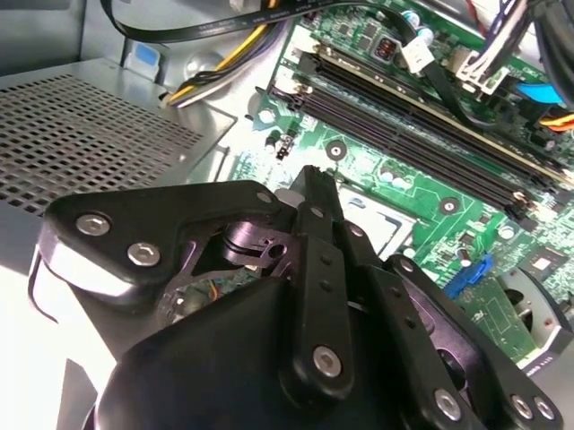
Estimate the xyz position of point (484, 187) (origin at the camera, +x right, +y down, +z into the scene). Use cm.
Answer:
(11.1, -1.4, 19.6)

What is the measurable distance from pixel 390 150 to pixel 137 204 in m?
0.148

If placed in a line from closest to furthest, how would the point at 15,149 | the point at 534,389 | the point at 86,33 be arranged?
the point at 534,389 < the point at 15,149 < the point at 86,33

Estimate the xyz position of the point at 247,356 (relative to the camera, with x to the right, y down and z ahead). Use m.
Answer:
(-0.007, 0.027, 0.066)

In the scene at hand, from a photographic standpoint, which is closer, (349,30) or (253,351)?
(253,351)

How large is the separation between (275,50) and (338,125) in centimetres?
5.2

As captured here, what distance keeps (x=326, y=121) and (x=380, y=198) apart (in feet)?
0.189

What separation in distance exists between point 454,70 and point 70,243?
0.163m

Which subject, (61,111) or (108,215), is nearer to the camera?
(108,215)

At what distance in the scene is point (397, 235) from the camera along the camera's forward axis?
219 mm

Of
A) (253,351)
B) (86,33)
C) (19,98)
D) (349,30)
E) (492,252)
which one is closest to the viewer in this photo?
(253,351)

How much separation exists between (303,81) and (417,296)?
0.121 m

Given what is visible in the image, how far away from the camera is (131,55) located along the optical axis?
0.201m

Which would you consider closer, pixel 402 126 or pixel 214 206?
pixel 214 206

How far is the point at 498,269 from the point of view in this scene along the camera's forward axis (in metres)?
0.221

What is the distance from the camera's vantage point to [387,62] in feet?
0.553

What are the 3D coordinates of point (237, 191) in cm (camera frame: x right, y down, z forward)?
(-1.5, -0.7, 11.0)

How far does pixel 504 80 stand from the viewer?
15.7 centimetres

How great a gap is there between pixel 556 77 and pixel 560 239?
0.130m

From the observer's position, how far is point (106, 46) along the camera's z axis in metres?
0.201

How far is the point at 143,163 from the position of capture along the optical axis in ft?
0.444

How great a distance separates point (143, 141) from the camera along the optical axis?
0.149m

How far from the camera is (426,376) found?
0.070 meters
